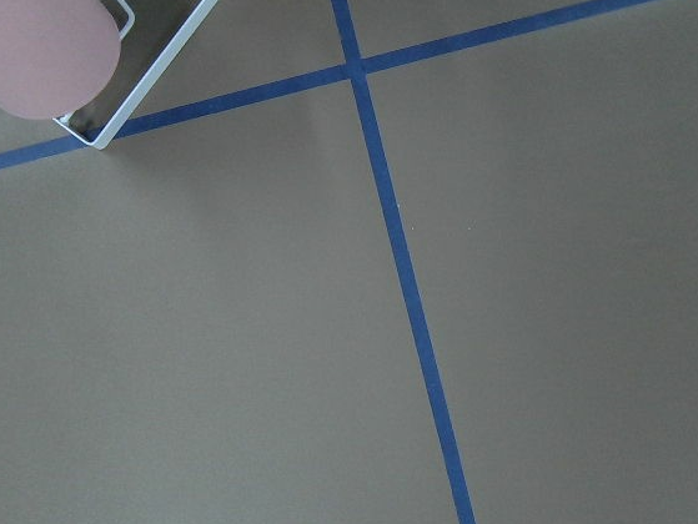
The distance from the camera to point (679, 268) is 14 in.
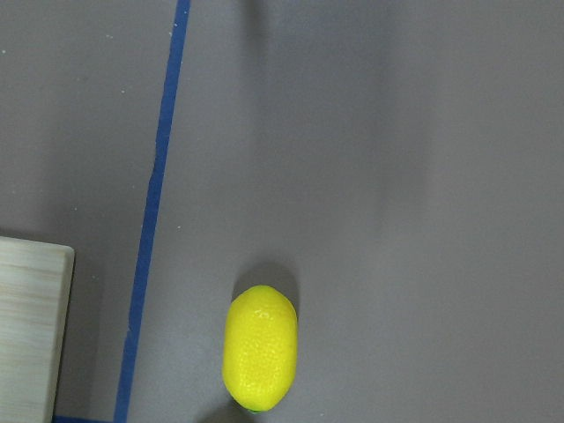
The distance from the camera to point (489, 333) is 13 in.
